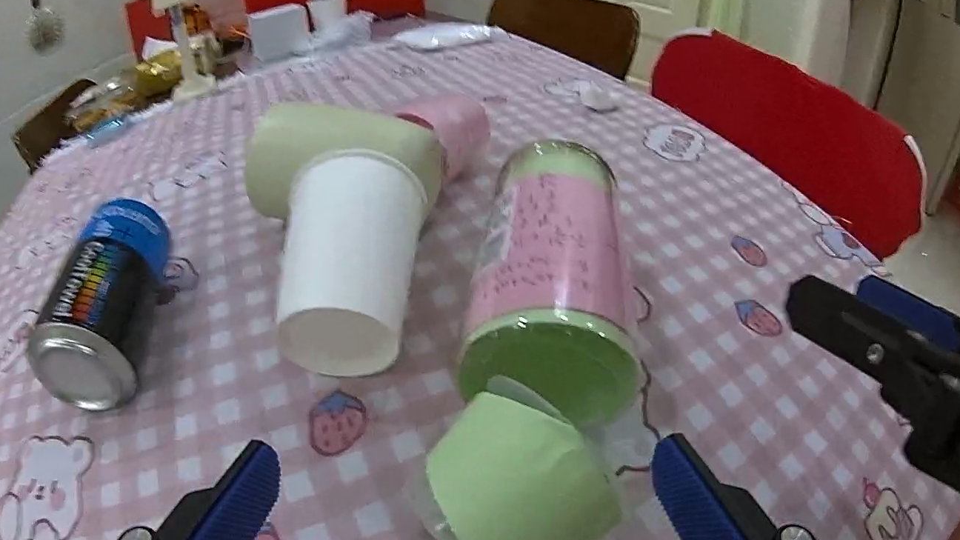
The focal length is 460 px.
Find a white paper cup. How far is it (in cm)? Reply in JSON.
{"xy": [358, 206], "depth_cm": 19.1}
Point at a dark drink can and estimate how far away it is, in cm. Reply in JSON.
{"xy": [87, 343], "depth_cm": 14.9}
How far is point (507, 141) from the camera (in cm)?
36.8
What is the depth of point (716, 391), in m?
0.191
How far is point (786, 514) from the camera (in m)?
0.145
